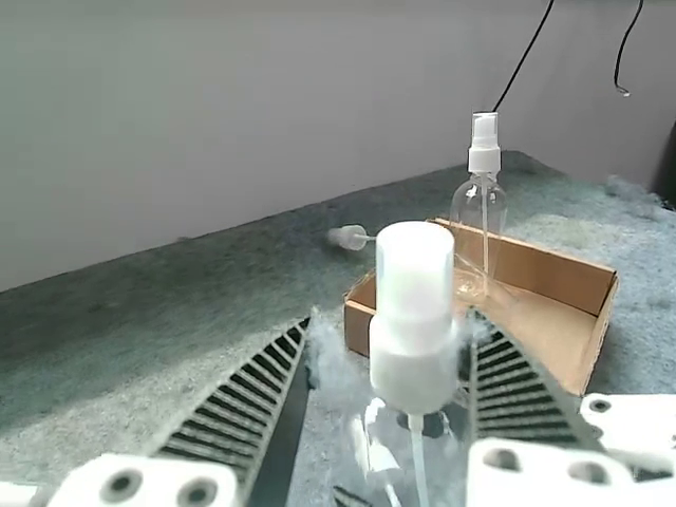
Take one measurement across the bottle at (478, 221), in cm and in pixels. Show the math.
Real size: about 15.6 cm
Edge pixels: (478, 113), (478, 302)
Size in the image = 302 - 113 = 189 px
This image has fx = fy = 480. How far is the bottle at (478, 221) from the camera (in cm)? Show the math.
Depth = focal length * real size / size in the image = 480 * 15.6 / 189 = 39.6 cm
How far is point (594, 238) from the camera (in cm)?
53.6
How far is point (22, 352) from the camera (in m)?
0.339
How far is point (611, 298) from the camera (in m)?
0.349
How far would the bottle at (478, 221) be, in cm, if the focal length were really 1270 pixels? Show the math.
Depth = focal length * real size / size in the image = 1270 * 15.6 / 189 = 104.8 cm
